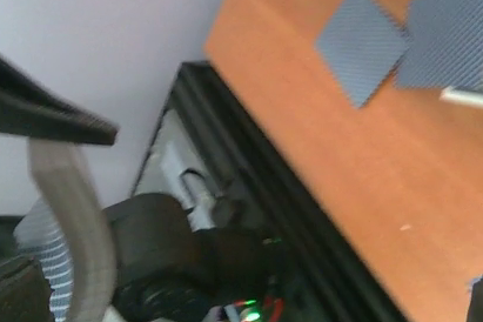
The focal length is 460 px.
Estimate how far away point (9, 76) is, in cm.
18.4
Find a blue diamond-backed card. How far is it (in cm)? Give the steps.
Location: (360, 42)
Edge pixels: (333, 70), (388, 16)
Apparent span = √((388 - 333)² + (70 - 16)²) = 77 px
Physical span ≈ 6.0 cm
Distance = focal length · physical span / apparent span = 460 · 6.0 / 77 = 35.8 cm
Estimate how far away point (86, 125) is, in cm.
16.7
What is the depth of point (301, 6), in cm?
41.3
